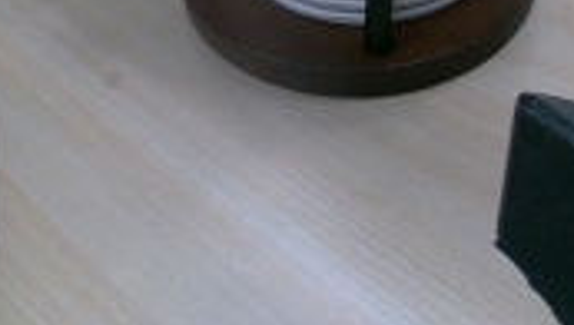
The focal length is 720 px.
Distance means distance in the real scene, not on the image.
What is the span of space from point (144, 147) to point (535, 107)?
0.12 meters

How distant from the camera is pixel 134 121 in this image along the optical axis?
0.20 m

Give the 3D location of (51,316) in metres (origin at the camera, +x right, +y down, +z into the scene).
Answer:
(-0.055, 0.036, 0.166)

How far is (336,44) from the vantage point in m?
0.19

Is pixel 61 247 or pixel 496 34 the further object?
pixel 496 34

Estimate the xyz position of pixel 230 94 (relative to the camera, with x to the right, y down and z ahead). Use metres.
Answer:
(-0.016, -0.019, 0.203)

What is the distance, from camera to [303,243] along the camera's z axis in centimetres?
17.3

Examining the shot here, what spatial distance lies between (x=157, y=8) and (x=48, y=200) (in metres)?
0.08

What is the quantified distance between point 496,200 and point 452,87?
0.04 m

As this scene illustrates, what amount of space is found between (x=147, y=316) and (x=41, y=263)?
0.104 ft

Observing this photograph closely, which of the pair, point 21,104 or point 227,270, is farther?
point 21,104

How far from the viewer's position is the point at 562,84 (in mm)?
196

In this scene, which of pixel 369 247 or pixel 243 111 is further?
pixel 243 111

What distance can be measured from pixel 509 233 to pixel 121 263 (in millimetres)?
99

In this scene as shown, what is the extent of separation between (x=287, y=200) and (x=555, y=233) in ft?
0.31

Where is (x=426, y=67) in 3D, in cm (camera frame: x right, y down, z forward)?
(3.5, -2.5, 19.2)

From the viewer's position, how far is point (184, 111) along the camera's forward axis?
0.20m

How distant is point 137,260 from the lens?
17.3cm

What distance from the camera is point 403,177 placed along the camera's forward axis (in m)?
0.18

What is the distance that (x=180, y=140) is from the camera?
19.4 cm

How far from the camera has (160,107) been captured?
202 millimetres
